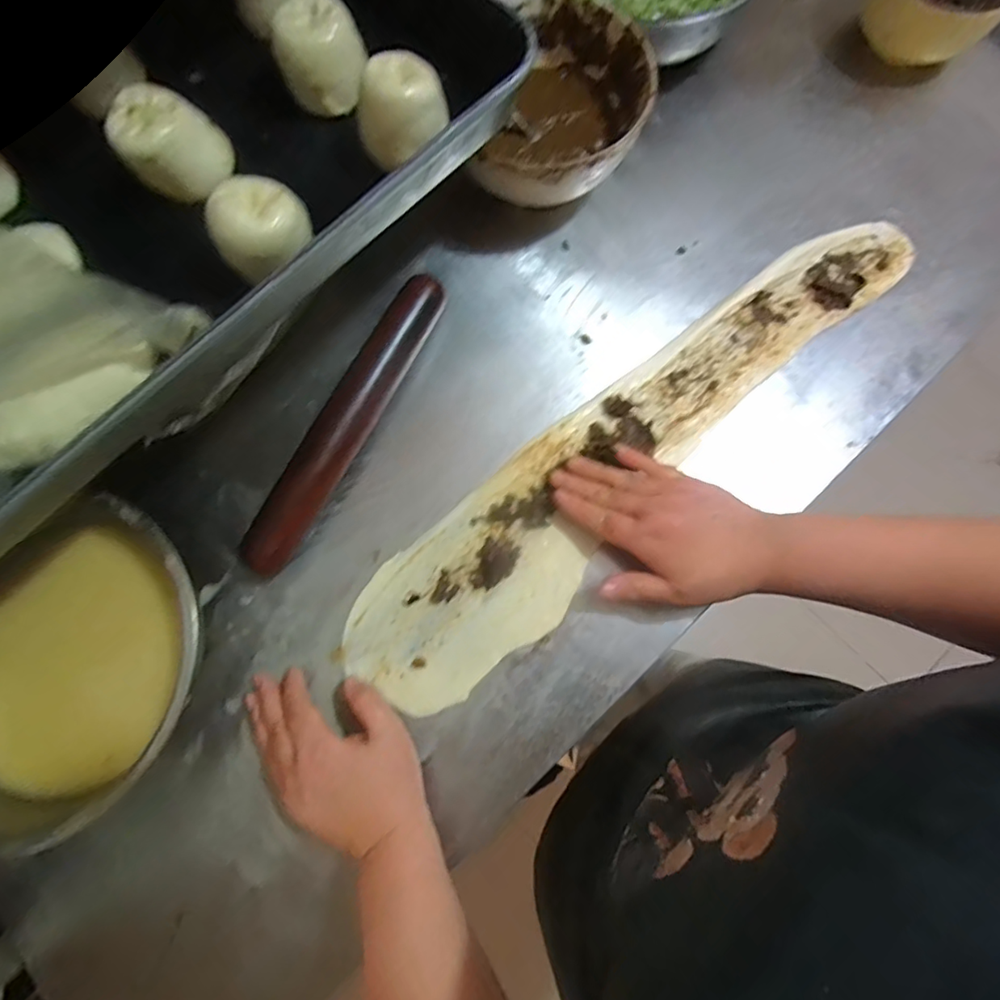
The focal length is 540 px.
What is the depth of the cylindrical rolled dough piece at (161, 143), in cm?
35.7
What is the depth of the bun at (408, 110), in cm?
35.5
